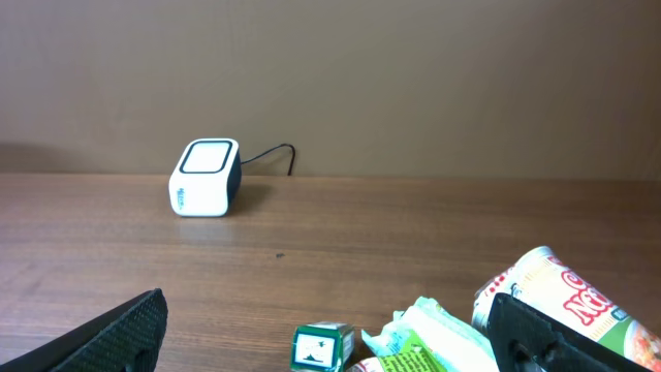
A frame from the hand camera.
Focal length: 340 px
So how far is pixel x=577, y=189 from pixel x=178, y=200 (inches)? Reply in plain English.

It comes to 25.9 inches.

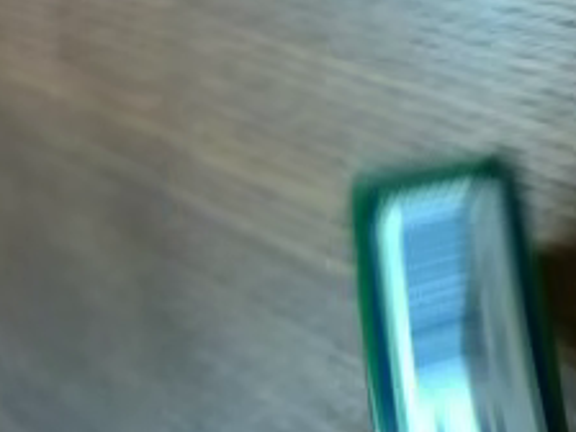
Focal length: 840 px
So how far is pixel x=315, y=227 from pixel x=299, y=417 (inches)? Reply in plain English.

It comes to 1.6 inches.

